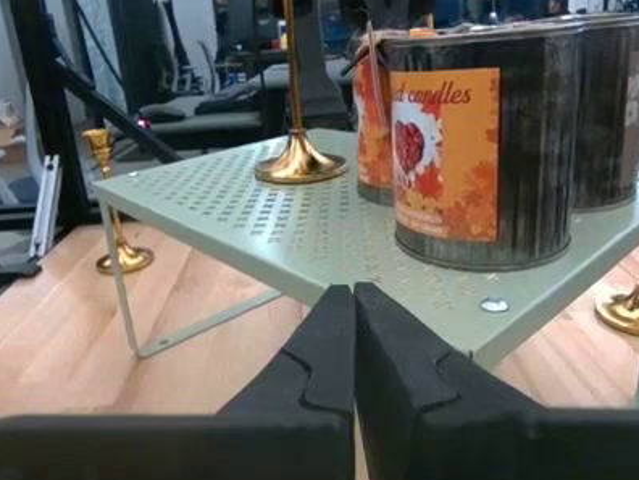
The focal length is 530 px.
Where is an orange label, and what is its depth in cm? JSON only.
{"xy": [447, 99], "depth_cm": 17.0}
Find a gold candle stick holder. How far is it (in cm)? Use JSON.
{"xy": [623, 309], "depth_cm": 43.7}
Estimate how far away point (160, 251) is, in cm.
66.0
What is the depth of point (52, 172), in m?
0.72
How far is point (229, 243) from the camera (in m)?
0.25
